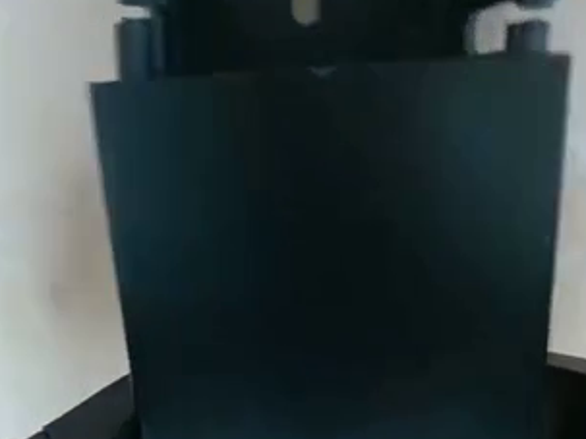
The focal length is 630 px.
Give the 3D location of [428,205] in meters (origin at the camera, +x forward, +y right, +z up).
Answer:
(0.068, 0.014, 0.001)

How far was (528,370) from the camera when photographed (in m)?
0.073

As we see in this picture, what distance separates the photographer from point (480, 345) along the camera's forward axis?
2.84 inches

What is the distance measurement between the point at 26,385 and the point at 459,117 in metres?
0.104

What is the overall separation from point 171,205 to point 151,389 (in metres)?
0.023

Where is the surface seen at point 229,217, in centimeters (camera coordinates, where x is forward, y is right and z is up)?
(6.9, -0.7, 0.0)

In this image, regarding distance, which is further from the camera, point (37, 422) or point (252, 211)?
point (37, 422)

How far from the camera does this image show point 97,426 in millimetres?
73

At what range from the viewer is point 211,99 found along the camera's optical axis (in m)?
0.066

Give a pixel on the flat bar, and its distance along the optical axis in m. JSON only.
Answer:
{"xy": [322, 298], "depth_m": 0.071}

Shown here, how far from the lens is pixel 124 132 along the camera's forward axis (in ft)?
0.218

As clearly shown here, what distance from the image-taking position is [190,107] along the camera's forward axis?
6.6 centimetres

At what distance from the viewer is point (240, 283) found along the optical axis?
0.231 ft

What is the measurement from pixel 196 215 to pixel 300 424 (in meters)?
0.028

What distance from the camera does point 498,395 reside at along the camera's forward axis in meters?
0.074

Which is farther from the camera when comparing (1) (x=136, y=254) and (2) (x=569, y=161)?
(2) (x=569, y=161)
